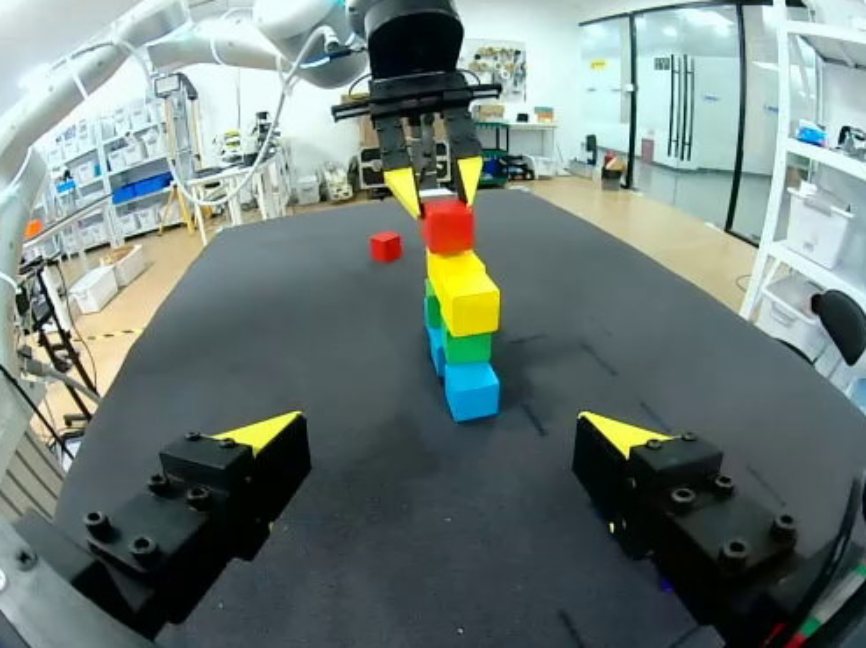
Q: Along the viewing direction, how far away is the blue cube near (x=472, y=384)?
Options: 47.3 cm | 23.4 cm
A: 23.4 cm
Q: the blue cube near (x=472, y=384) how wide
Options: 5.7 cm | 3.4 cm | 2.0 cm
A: 3.4 cm
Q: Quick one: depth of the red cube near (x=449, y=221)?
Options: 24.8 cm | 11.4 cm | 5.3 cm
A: 24.8 cm
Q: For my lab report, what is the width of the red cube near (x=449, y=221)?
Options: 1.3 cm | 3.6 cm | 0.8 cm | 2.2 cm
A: 3.6 cm
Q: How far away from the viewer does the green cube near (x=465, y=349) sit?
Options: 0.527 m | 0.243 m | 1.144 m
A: 0.243 m
